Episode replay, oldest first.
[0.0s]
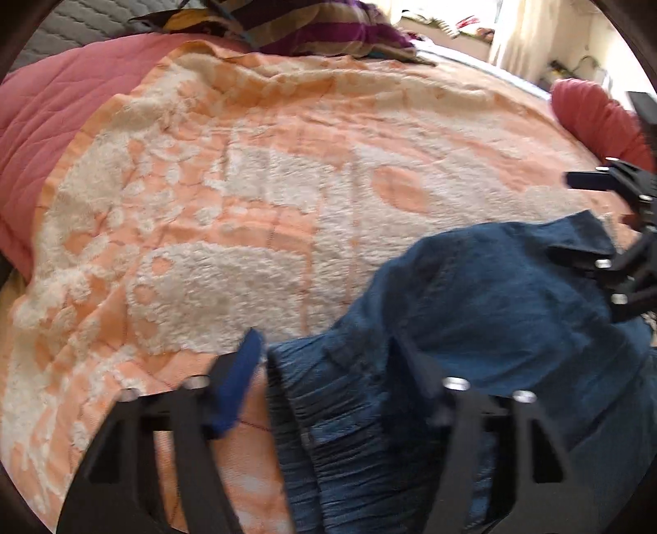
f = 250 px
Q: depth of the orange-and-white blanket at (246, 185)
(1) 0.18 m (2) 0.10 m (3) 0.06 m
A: (1) 0.18 m
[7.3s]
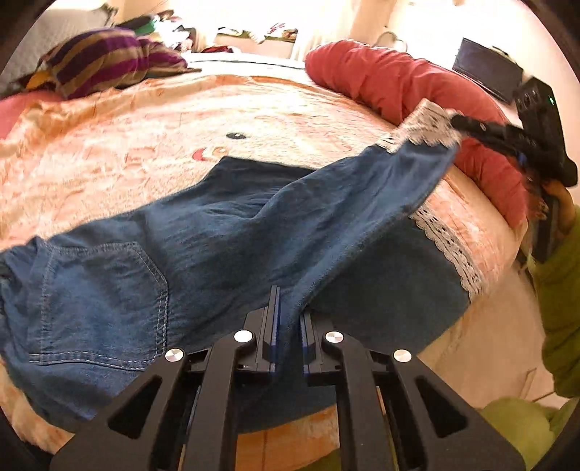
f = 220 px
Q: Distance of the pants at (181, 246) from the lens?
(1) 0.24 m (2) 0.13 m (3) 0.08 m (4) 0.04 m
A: (2) 0.13 m
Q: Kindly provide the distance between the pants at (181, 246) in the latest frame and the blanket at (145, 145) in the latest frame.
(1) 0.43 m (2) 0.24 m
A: (2) 0.24 m
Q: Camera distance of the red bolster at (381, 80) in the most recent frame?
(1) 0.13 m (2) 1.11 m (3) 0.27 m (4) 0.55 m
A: (4) 0.55 m
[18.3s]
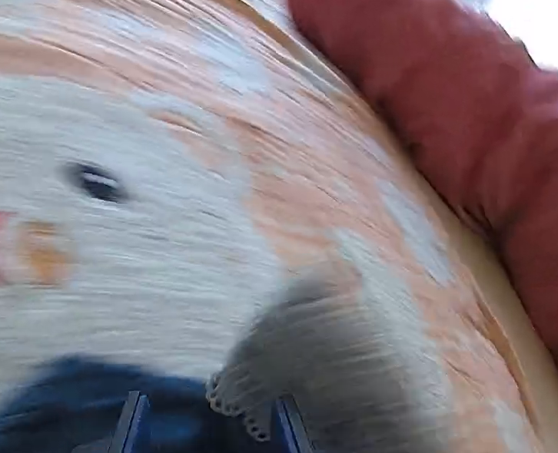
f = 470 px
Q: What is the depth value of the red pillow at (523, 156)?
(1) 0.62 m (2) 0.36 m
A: (1) 0.62 m
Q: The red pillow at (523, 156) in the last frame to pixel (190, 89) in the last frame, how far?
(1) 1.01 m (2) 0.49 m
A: (2) 0.49 m
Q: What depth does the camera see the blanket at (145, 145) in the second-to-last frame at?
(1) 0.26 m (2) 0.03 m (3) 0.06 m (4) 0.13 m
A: (1) 0.26 m
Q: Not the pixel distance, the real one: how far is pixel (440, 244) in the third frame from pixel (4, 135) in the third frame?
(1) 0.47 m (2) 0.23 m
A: (1) 0.47 m
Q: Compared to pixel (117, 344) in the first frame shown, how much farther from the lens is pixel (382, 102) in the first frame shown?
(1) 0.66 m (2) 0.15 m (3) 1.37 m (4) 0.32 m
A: (2) 0.15 m
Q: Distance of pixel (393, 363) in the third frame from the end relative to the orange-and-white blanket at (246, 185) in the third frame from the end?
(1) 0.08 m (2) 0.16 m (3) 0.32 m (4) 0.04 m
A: (2) 0.16 m
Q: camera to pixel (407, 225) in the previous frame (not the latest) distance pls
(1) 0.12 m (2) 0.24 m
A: (2) 0.24 m
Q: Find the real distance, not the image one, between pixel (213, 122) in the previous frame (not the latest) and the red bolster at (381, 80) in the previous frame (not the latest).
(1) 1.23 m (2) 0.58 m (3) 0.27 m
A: (2) 0.58 m
